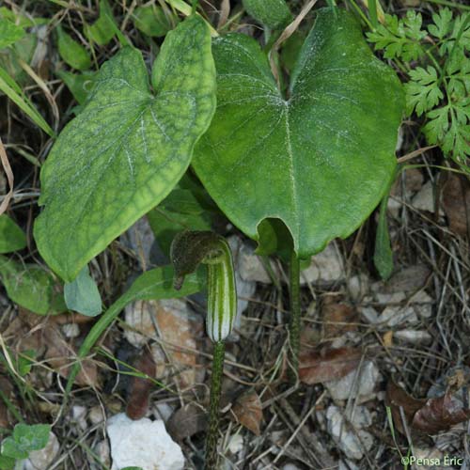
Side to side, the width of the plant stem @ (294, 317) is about 0.4 cm.
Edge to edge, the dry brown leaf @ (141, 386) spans 1.0 cm.
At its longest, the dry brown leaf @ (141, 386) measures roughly 3.3 cm.
